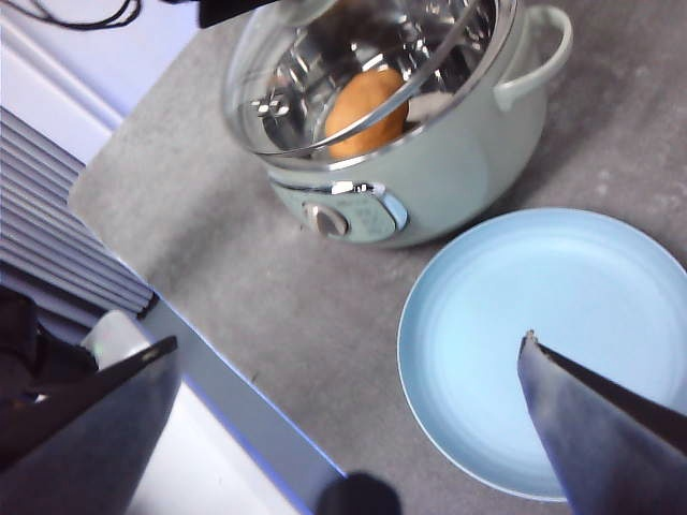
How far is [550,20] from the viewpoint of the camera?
32.6cm

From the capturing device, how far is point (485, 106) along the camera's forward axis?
32.6 centimetres

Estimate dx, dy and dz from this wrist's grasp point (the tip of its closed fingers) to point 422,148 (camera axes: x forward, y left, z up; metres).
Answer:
(0.194, -0.048, 0.099)

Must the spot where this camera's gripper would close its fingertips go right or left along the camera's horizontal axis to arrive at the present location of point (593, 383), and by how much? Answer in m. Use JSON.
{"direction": "right", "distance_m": 0.052}

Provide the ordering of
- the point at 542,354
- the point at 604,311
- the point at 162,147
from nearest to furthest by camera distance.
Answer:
the point at 542,354 → the point at 604,311 → the point at 162,147

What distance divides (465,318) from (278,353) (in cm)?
17.8

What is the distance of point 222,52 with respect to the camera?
2.508 feet

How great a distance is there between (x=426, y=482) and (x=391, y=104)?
0.267 metres

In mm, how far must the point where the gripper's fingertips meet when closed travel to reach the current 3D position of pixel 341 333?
302

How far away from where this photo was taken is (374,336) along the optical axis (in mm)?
416

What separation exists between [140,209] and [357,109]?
404mm

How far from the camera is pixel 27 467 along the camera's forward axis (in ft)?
0.245

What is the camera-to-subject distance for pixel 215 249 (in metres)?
0.561

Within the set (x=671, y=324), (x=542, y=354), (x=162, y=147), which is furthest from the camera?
(x=162, y=147)

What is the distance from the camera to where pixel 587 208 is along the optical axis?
38.2 cm

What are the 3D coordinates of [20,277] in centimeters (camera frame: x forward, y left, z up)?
(139.7, 95.2, -6.1)

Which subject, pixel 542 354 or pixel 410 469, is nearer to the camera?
pixel 542 354

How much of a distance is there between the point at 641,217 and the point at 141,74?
1.390 meters

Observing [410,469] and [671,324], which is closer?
[671,324]

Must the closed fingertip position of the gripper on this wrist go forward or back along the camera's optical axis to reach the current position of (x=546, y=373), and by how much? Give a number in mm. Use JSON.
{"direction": "back", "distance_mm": 17}

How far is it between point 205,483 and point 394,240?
0.270 m

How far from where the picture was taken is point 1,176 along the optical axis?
1270 millimetres

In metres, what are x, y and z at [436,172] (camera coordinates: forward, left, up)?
(0.344, -0.060, 0.060)

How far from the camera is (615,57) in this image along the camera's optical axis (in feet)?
1.424

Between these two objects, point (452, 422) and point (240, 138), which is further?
point (240, 138)

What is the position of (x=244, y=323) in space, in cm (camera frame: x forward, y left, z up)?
(49.0, 10.9, -6.8)

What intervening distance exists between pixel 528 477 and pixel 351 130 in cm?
26.1
